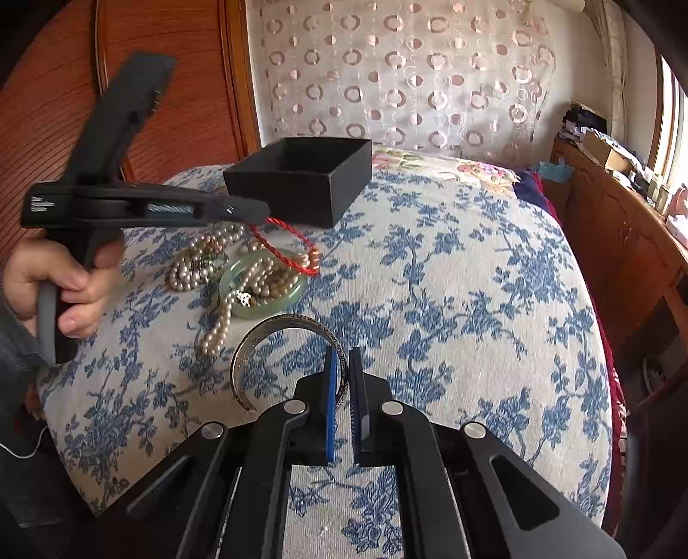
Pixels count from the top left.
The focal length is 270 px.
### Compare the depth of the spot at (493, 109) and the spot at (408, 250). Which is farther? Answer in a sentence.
Ranking the spot at (493, 109) and the spot at (408, 250) by depth, the farther comes out as the spot at (493, 109).

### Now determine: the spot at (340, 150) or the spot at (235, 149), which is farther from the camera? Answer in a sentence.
Of the spot at (340, 150) and the spot at (235, 149), the more distant from the viewpoint is the spot at (235, 149).

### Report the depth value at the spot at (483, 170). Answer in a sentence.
The camera sees the spot at (483, 170) at a depth of 107.9 cm.

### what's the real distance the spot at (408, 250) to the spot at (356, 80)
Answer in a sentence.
The distance separating the spot at (408, 250) and the spot at (356, 80) is roughly 204.7 cm.

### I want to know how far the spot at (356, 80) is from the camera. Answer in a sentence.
In camera coordinates, the spot at (356, 80) has a depth of 155.0 cm.

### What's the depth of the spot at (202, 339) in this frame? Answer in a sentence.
From where the picture was taken, the spot at (202, 339) is about 16.9 cm away.

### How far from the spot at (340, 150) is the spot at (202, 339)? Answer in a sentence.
The spot at (202, 339) and the spot at (340, 150) are 26.8 cm apart.

